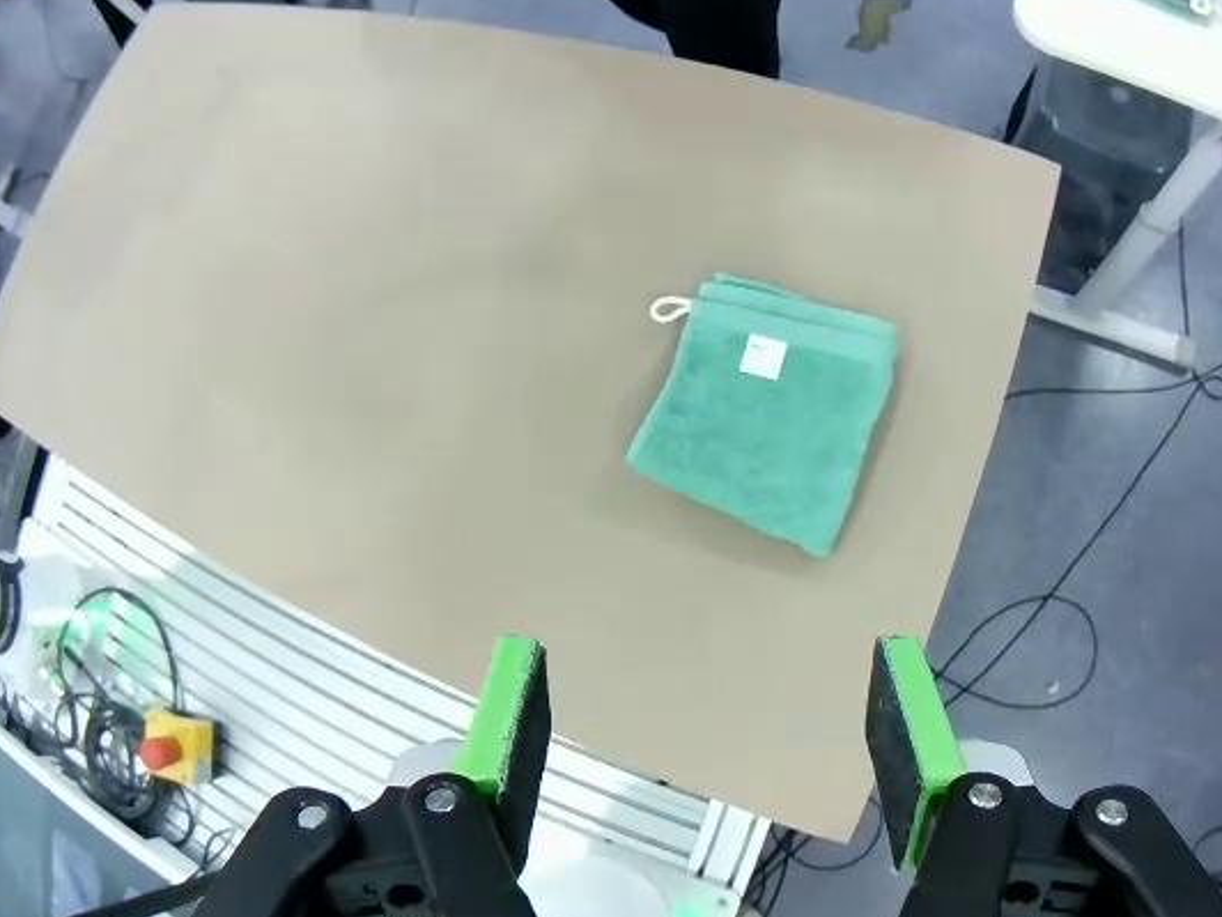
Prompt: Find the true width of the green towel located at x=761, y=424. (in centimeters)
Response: 16.0 cm

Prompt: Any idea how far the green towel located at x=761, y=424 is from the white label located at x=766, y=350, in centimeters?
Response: 6.0 cm

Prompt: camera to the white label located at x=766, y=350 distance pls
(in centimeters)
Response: 64.7 cm

